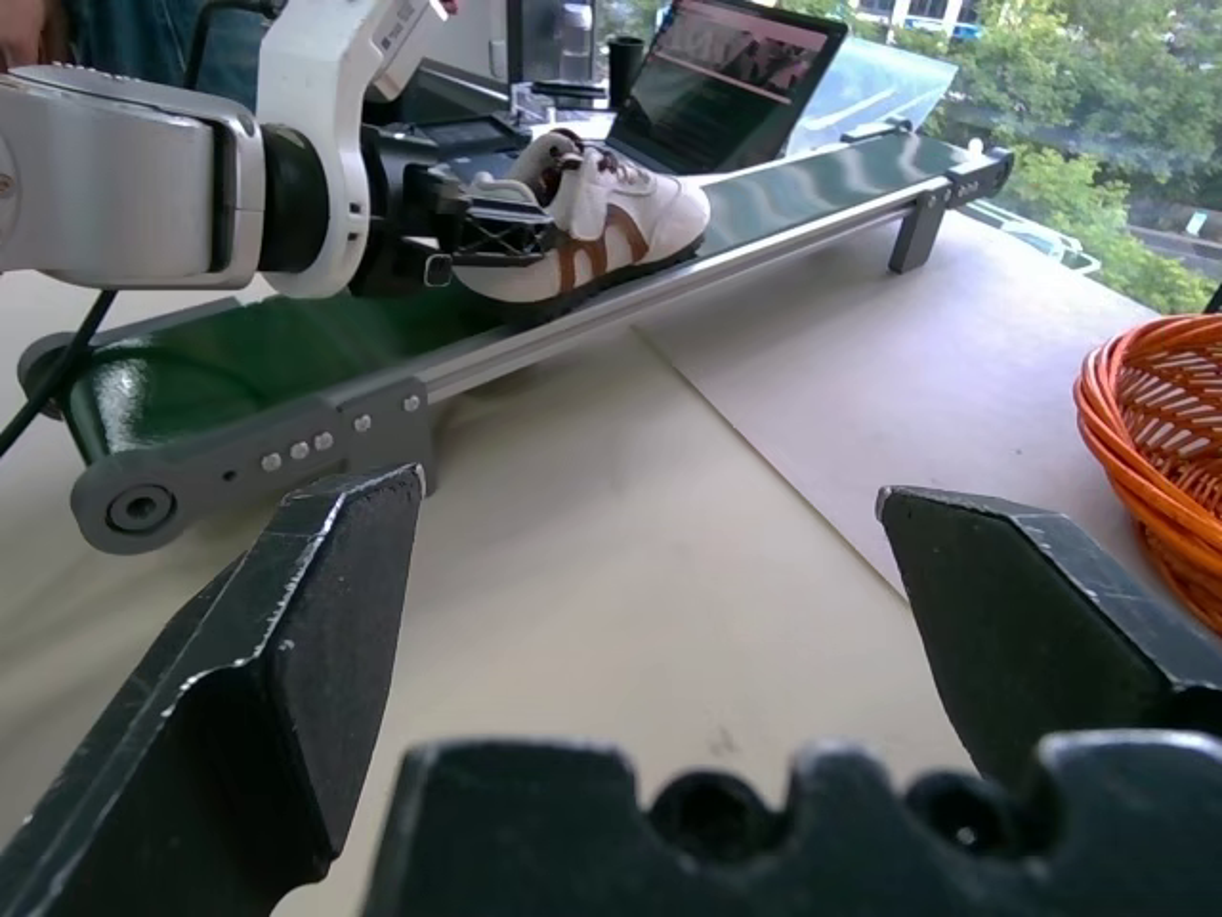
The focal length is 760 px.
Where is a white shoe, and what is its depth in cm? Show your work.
Pixel: (631, 220)
Opposite edges: (551, 303), (609, 154)
Size in pixels = √((609 − 551)² + (303 − 154)²) = 160 px
Actual size ≈ 6.7 cm
Depth = focal length × actual size / size in pixels = 760 × 6.7 / 160 = 31.8 cm
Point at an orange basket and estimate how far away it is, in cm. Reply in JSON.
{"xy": [1148, 392], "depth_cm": 35.0}
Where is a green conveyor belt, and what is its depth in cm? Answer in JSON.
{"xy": [193, 377], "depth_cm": 29.1}
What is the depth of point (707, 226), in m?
0.41
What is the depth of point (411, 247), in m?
0.27
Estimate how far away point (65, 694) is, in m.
0.25
